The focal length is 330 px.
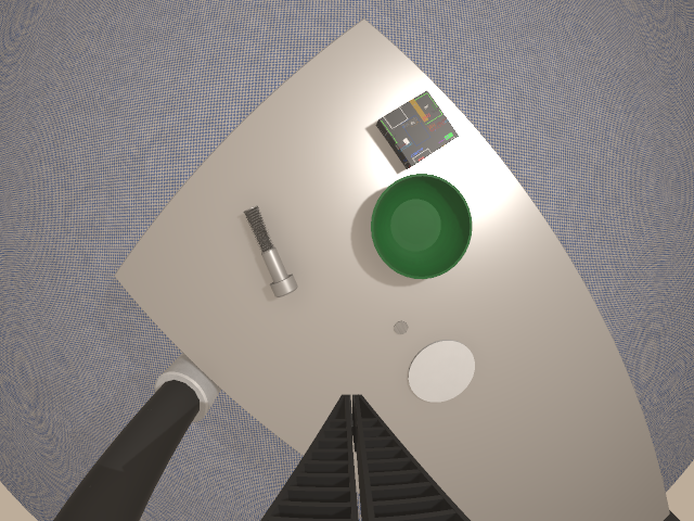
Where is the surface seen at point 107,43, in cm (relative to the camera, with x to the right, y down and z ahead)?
(-119.9, -109.3, 112.5)

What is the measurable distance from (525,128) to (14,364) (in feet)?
10.756

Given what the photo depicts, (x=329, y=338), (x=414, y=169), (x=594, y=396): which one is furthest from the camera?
(x=594, y=396)

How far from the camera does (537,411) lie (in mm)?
465

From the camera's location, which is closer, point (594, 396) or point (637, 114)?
point (594, 396)

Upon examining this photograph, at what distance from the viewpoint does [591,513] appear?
53.9cm

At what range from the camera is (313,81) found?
38.0 centimetres

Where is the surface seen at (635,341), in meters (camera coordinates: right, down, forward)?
(1.762, 0.490, 1.459)

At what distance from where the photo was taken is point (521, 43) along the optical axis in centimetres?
120.1

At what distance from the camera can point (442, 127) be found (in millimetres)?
367

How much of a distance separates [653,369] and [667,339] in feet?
0.745

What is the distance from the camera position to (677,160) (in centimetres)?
130.1

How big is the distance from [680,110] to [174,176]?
3.006m

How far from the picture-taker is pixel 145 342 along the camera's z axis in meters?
1.356

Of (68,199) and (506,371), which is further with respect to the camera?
(68,199)

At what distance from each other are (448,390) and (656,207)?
6.397ft

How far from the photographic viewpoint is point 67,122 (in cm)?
117.6
